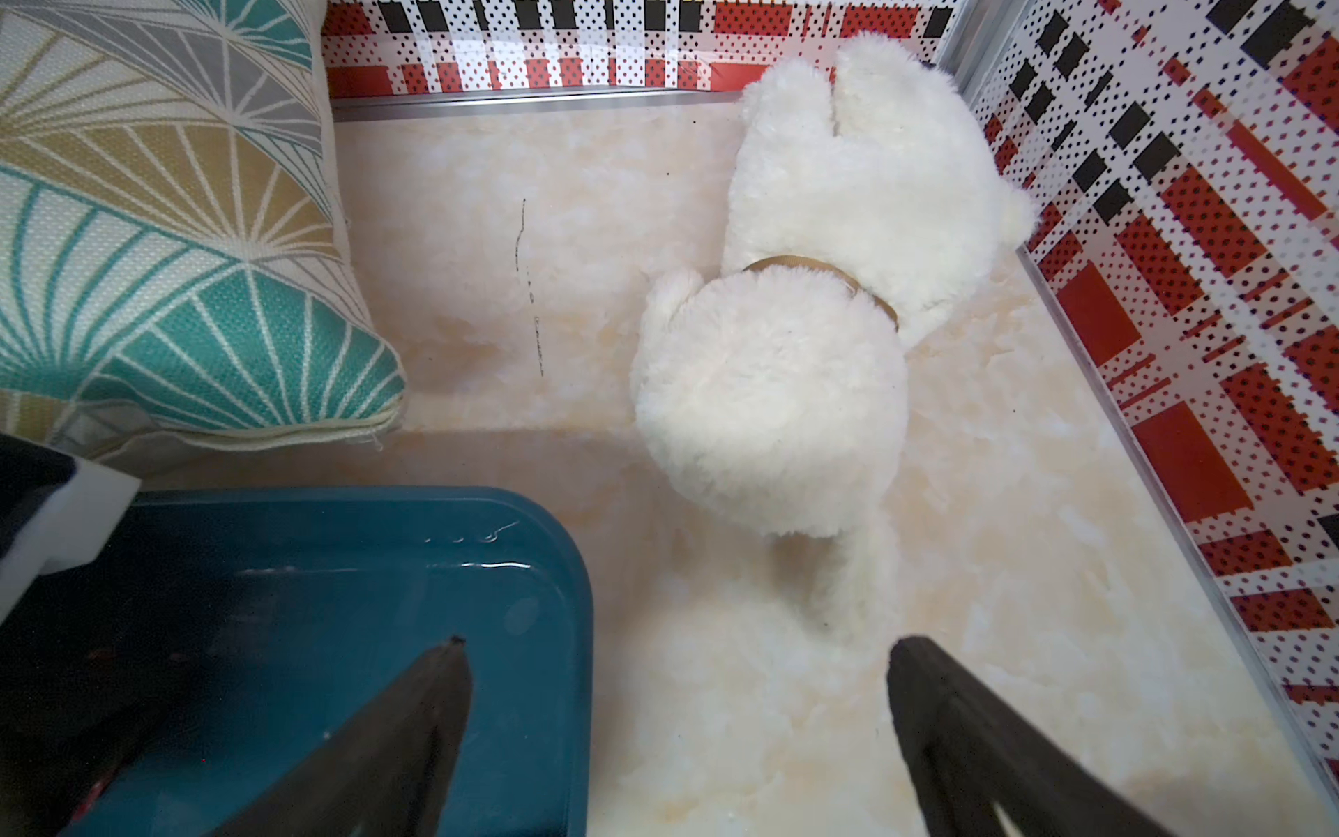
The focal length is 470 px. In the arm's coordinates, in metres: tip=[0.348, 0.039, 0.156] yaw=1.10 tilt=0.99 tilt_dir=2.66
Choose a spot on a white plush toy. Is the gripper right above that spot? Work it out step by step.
White plush toy: at (867, 187)
Going straight down, the gripper lands at: (669, 694)
Offset right in the image ≈ 0.088 m
Offset up in the image ≈ 0.187 m
Image right, in the arm's axes = (cos(yaw), sin(yaw)) = (cos(1.10), sin(1.10)) = (0.454, 0.891)
Image up, in the arm's axes = (-sin(yaw), cos(yaw)) = (-0.891, 0.454)
Move = offset right * image right + offset up * image up = 0.088 * (0.454, 0.891) + 0.187 * (-0.891, 0.454) = (-0.127, 0.163) m
Target = tip + move = (0.348, 0.039) + (-0.127, 0.163) = (0.221, 0.202) m
Length of the move = sqrt((-0.127)^2 + 0.163^2) = 0.207 m
Lined up (within 0.02 m)? 0.207 >= 0.02, so no
